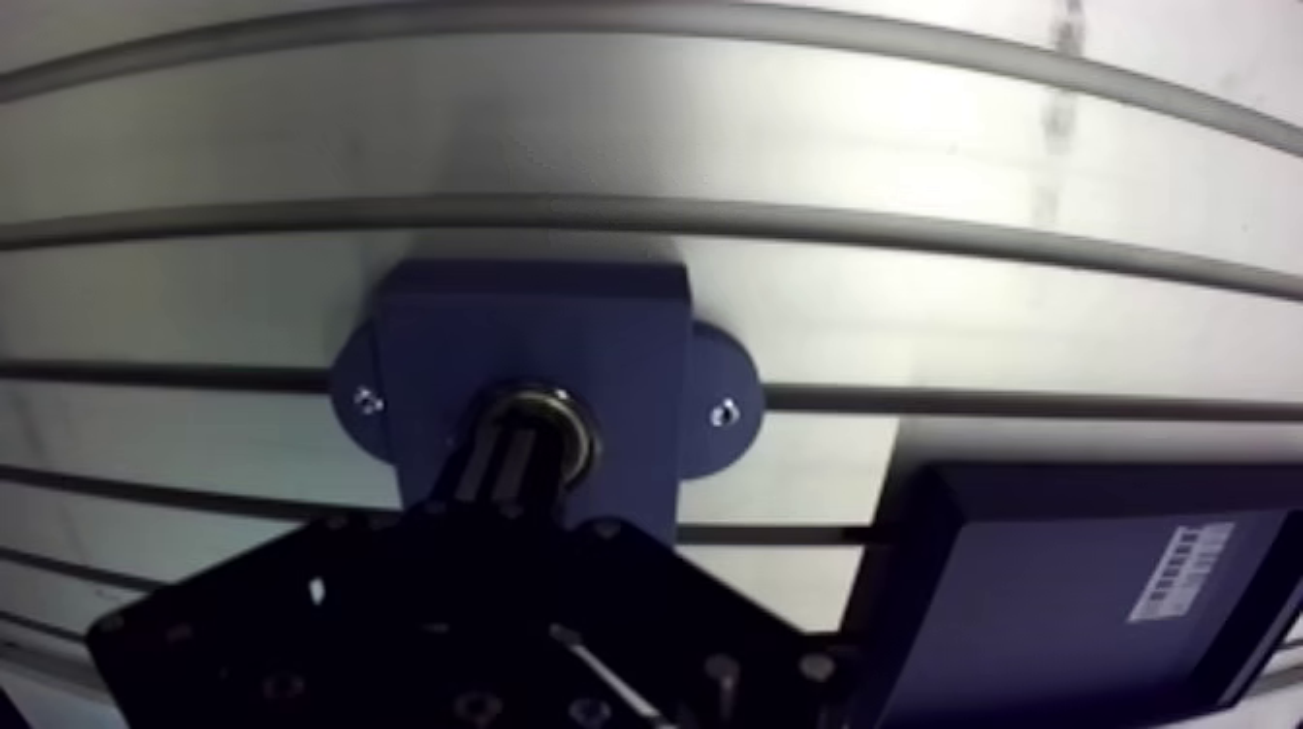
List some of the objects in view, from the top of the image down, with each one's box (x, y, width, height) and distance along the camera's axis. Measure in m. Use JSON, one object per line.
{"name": "blue mounting block", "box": [332, 262, 432, 279], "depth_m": 0.178}
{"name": "dark blue box", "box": [845, 463, 458, 266], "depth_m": 0.237}

